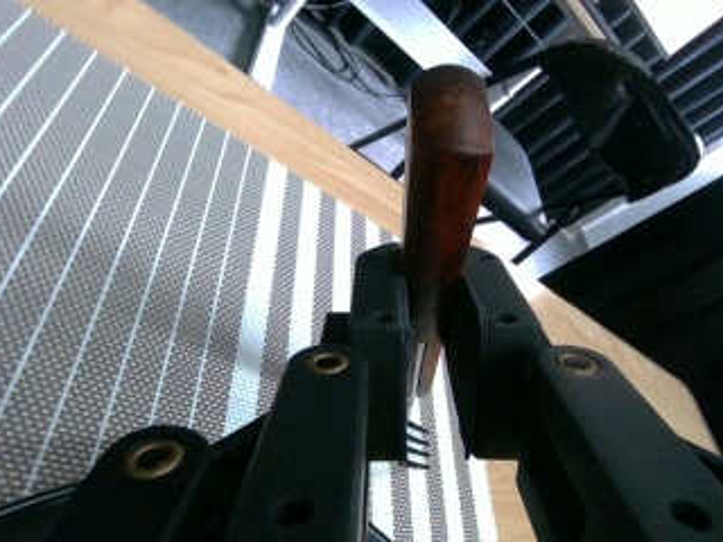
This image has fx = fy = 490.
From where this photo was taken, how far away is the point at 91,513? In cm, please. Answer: Somewhere near 5.0 centimetres.
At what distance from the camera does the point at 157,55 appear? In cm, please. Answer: It's roughly 24.2 centimetres from the lens.
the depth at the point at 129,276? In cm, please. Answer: Looks like 17.5 centimetres.
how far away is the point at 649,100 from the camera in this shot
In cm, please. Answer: 81.0 centimetres or so.
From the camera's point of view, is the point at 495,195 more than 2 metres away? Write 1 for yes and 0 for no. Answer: 0
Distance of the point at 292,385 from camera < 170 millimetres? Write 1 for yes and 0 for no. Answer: 1
